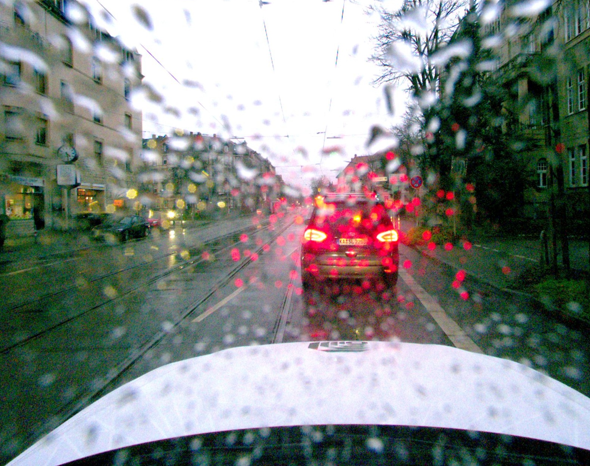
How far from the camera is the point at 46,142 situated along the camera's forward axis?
2416cm

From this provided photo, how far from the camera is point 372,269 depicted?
242 inches

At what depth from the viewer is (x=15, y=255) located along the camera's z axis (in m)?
15.6

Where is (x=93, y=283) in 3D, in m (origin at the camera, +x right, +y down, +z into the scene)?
(-4.27, 1.03, 8.49)

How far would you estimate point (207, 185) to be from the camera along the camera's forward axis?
5813cm

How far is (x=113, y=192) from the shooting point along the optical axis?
3396cm

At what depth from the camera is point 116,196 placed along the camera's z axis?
112 ft

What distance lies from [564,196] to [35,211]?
28970mm

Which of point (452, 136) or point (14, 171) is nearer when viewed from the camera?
point (452, 136)

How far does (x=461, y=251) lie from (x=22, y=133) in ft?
80.7

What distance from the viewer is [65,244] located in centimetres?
1950

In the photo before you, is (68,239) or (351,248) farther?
(68,239)

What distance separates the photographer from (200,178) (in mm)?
57590

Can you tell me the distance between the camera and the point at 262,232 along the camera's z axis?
4775 centimetres

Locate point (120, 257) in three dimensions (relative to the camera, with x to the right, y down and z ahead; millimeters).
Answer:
(-5650, 754, 12861)

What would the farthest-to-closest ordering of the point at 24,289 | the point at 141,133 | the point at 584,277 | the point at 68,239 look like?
the point at 141,133 > the point at 68,239 > the point at 24,289 > the point at 584,277

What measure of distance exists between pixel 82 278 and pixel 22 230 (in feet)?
61.1

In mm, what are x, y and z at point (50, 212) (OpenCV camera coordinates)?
(-15974, -1457, 26041)

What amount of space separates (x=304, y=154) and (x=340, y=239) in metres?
42.2

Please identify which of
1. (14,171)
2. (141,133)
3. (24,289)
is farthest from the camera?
(141,133)

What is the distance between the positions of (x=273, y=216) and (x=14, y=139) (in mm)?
29012

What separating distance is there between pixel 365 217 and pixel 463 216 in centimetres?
1560

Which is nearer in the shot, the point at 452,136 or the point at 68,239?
the point at 452,136
